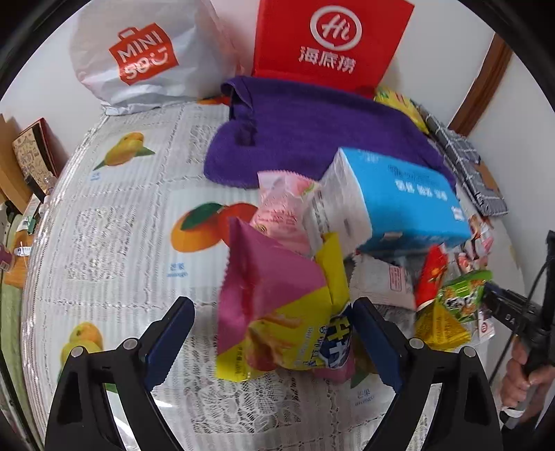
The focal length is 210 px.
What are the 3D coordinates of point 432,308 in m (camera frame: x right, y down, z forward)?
(0.130, 0.056, 0.133)

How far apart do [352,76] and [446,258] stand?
1.074 feet

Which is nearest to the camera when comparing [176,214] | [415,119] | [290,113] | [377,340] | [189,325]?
[377,340]

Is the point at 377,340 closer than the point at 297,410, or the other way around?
the point at 377,340

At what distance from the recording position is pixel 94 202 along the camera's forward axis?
0.16 meters

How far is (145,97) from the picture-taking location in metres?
0.23

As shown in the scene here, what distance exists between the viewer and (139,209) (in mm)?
169

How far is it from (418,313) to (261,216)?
150 mm

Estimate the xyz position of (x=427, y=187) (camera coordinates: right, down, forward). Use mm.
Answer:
(145, -51, 158)

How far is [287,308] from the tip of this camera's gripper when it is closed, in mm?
42

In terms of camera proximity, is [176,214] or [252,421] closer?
[252,421]

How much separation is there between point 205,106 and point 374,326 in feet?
1.09

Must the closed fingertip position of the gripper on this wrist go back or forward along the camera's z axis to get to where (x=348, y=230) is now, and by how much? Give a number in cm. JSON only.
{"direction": "forward", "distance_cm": 2.8}

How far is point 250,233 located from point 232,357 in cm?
7.6

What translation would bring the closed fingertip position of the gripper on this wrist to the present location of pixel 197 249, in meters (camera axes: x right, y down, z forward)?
(-0.060, -0.028, 0.030)

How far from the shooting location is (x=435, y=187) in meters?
0.16

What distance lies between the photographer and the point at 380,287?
119 millimetres

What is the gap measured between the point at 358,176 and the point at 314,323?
112 millimetres

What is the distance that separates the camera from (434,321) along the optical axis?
12.2 centimetres

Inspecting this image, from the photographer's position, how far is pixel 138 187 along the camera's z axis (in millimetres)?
179

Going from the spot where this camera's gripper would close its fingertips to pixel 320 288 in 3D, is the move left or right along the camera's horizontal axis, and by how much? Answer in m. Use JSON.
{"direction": "right", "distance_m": 0.021}

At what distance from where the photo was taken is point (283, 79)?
0.897 ft

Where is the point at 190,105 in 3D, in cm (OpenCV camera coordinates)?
(-12.7, -20.6, 25.9)

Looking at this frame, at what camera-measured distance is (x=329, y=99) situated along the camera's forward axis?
303 millimetres

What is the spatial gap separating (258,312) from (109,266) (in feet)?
0.46

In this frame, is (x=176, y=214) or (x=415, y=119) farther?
(x=415, y=119)

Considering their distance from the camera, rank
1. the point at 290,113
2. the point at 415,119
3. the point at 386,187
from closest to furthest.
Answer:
the point at 386,187 → the point at 290,113 → the point at 415,119
